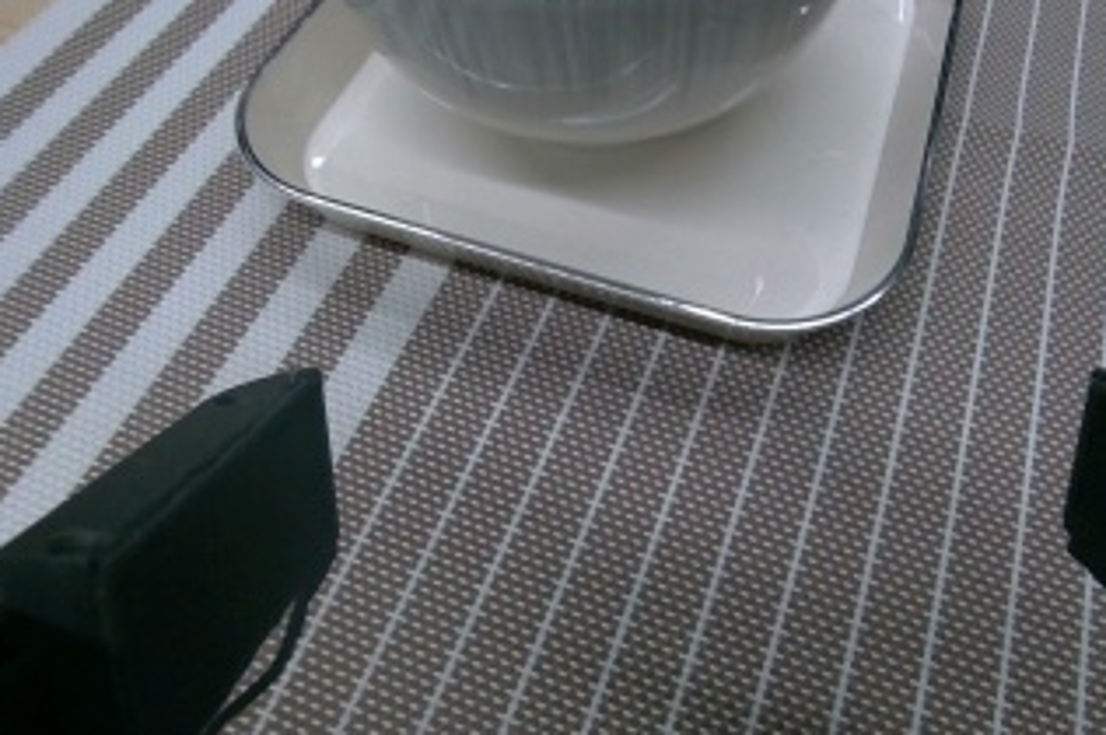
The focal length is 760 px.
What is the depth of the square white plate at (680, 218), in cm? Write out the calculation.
Actual size ≈ 14.4 cm
Edge pixels: (303, 204), (934, 115)
Size in the image = √((934 − 303)² + (204 − 115)²) = 637 px
Distance from the camera = focal length × actual size / size in the image = 760 × 14.4 / 637 = 17.2 cm
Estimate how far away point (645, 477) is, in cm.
14.6
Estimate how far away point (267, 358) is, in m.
0.160
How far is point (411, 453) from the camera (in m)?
0.149
